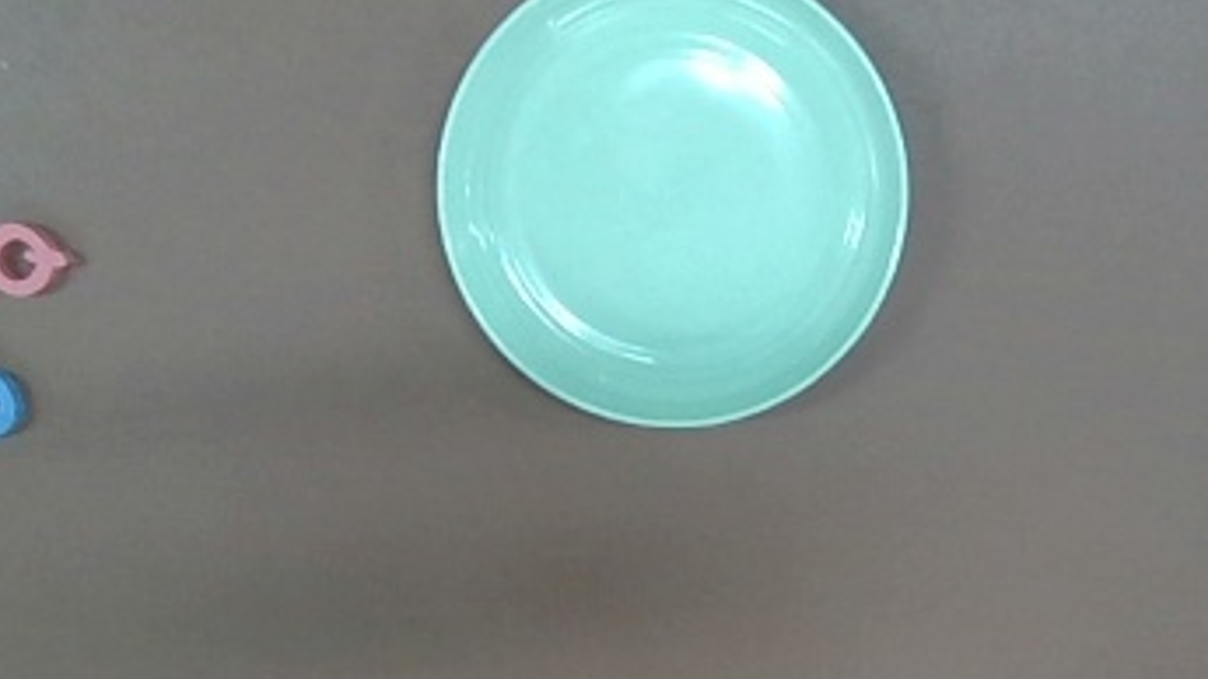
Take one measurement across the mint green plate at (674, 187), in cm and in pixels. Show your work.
Real size ≈ 19.7 cm
Opposite edges: (439, 189), (905, 189)
Size in the image = 905 - 439 = 466 px
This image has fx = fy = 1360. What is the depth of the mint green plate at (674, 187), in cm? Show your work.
Depth = focal length × real size / size in the image = 1360 × 19.7 / 466 = 57.5 cm
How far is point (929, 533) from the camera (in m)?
0.62
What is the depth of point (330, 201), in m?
0.60
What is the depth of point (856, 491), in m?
0.62
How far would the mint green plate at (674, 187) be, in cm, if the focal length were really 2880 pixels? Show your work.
Depth = focal length × real size / size in the image = 2880 × 19.7 / 466 = 121.8 cm
